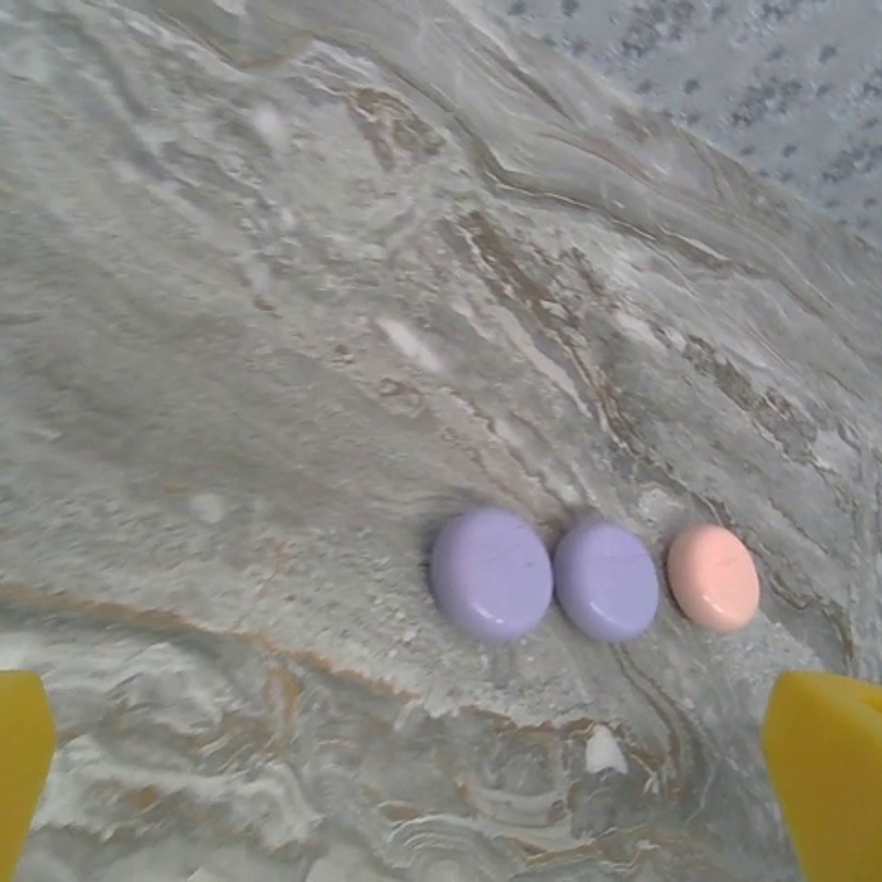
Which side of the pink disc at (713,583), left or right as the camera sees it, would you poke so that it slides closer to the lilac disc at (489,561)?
Right

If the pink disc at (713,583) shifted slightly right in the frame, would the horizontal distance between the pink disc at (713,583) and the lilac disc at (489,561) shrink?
No

